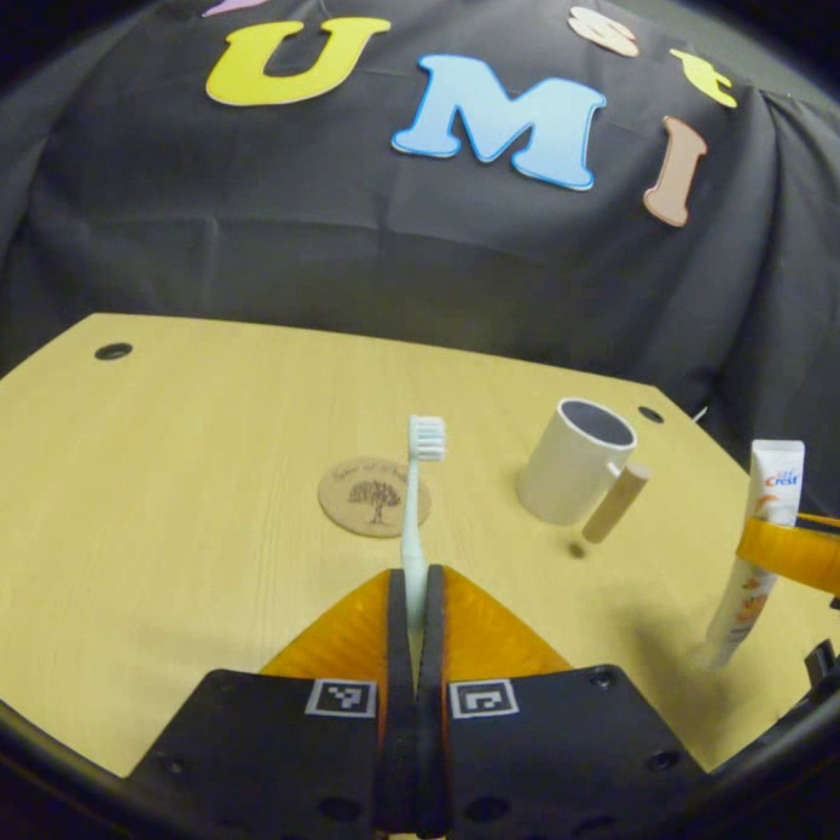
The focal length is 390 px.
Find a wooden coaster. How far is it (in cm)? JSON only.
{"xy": [359, 485], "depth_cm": 34.2}
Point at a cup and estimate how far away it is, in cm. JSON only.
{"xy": [585, 449], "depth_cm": 31.1}
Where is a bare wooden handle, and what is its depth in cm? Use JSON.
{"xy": [633, 479], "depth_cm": 26.8}
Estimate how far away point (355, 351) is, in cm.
60.3
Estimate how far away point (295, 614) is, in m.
0.216
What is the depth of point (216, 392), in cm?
41.9
